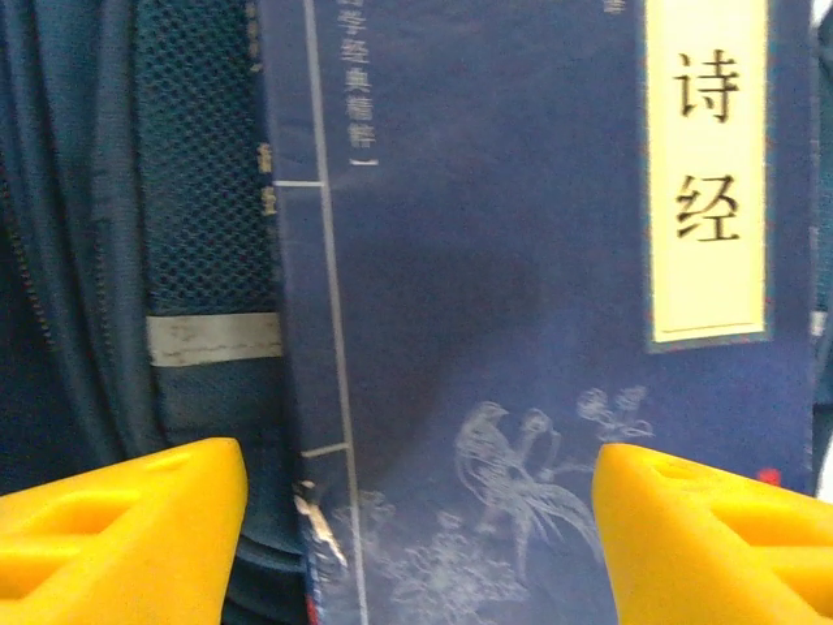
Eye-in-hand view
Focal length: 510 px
Prompt: How far do I need to slide sideways to line up with the blue book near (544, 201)? No need to be exact.
Response: right: 27 mm

Prompt: Along the line the hand is pointing, how far ahead of the fingertips does the blue book lie? No need to be exact.
Response: 41 mm

Prompt: wrist view, how much up or down to line the jaws with the blue book? No need to be exact.
Response: up: 39 mm

